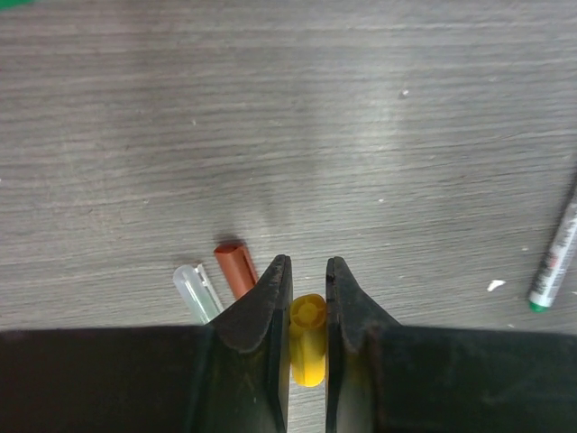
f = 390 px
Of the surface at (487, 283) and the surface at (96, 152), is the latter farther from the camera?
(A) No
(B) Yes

A

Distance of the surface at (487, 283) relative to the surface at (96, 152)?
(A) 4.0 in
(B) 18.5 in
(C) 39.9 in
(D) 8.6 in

D

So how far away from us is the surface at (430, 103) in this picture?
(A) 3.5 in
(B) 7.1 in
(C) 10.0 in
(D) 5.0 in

B

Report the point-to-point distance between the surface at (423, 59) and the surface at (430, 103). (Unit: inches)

0.8 in

